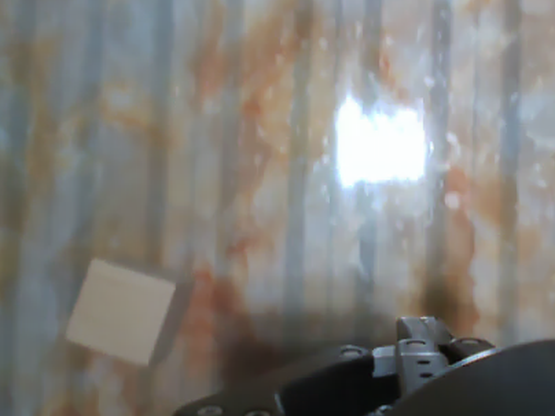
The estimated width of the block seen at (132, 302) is 0.060 meters.
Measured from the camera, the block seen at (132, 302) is 0.348 meters away.
